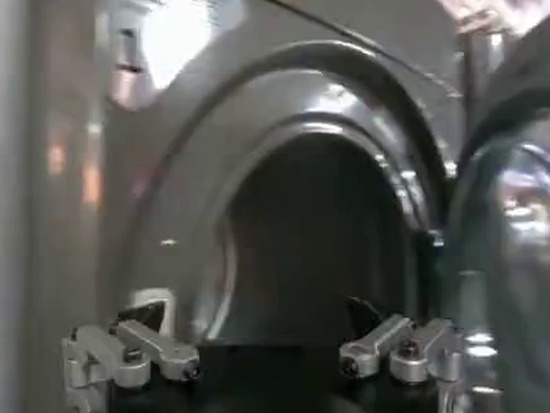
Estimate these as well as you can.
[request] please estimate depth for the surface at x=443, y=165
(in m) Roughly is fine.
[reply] 0.62
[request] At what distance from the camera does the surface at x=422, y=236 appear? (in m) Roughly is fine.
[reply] 0.62
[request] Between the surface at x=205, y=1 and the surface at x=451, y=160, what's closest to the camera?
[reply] surface at x=205, y=1
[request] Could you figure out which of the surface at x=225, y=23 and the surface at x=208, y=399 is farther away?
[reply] surface at x=225, y=23
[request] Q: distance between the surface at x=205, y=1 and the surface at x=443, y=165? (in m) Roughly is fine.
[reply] 0.43
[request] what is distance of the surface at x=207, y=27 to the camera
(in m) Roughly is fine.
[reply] 0.34
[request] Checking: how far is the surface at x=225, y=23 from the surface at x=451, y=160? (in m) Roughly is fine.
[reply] 0.44
